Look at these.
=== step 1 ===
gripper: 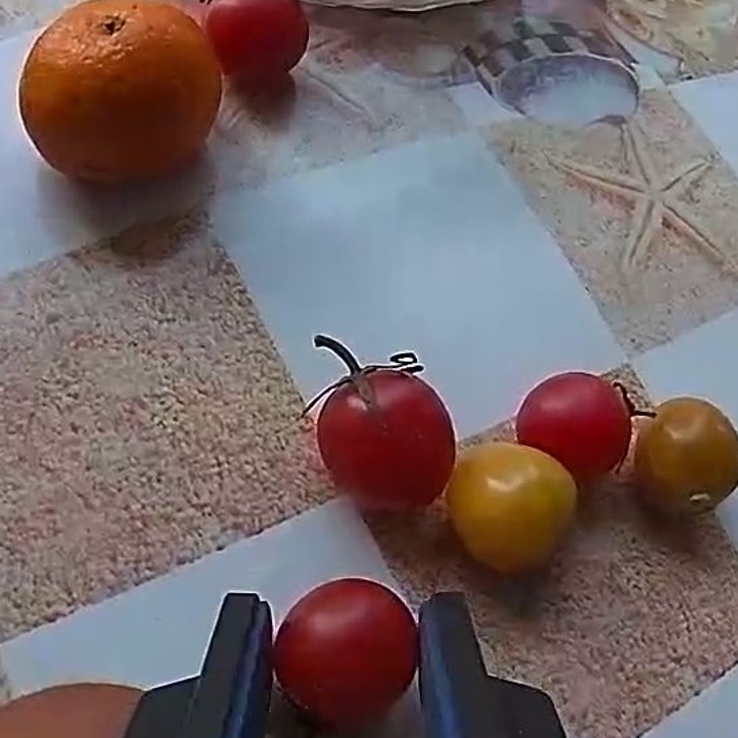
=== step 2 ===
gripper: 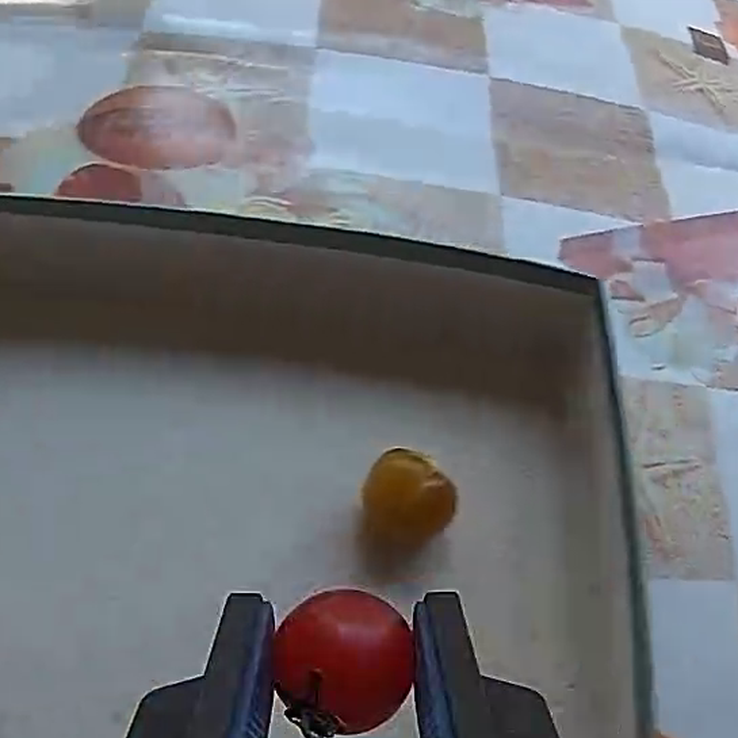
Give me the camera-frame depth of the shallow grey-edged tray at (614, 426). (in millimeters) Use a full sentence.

The shallow grey-edged tray at (614, 426) has a depth from the camera of 194 mm.

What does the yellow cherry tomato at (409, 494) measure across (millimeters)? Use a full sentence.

The yellow cherry tomato at (409, 494) is approximately 24 mm in width.

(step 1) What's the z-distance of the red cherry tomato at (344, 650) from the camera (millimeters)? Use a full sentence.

The estimated depth of the red cherry tomato at (344, 650) from the camera is 114 mm.

